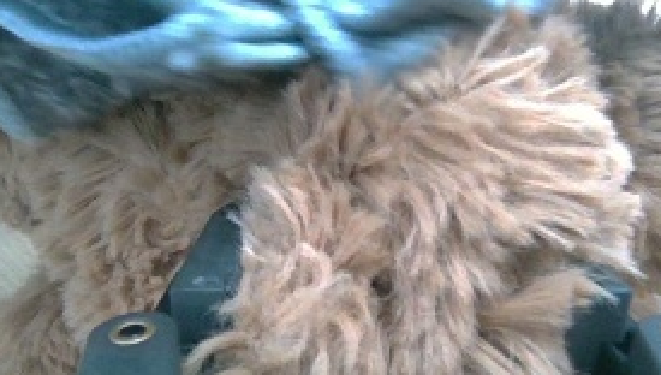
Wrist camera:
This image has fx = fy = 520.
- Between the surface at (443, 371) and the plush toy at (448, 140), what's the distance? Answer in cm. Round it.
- 3 cm
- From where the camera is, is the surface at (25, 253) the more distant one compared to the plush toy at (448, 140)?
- Yep
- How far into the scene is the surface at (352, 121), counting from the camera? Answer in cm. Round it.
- 8 cm
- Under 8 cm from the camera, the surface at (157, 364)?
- Yep
